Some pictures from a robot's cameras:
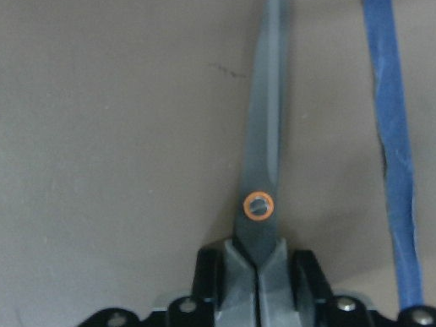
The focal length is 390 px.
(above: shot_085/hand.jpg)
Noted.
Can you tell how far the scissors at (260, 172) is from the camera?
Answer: Approximately 5.9in
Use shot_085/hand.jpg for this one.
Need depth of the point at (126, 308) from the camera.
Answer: Approximately 6.6in
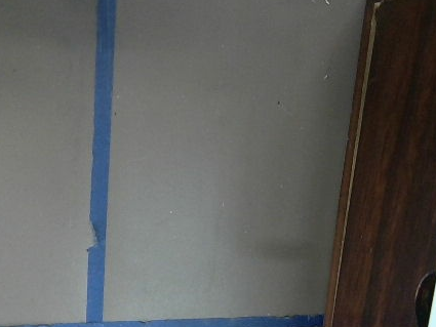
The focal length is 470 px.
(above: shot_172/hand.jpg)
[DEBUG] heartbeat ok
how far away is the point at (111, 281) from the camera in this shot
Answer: Approximately 11.8in
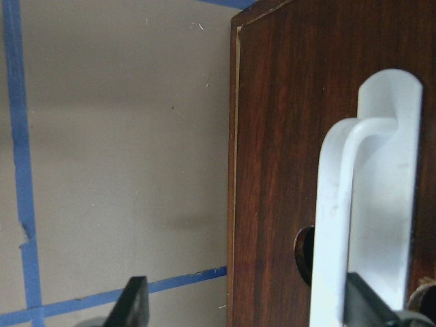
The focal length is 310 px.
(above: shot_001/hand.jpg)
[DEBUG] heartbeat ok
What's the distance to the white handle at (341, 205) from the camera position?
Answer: Approximately 5.0in
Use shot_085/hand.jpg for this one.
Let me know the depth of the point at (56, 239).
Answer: Approximately 6.3in
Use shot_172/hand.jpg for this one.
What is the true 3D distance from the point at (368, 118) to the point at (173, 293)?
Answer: Approximately 6.7in
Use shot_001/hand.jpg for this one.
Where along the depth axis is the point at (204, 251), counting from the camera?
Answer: Approximately 11.5in
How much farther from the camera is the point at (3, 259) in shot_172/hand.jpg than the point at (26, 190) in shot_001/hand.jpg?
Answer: 2.5in
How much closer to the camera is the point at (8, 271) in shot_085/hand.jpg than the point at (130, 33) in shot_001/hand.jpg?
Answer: 3.1in
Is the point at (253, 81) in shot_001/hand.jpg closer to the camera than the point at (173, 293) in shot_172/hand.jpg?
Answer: Yep
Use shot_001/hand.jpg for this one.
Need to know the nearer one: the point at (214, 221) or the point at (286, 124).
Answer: The point at (286, 124)
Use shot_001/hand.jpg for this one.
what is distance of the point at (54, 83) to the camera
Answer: Approximately 8.7in
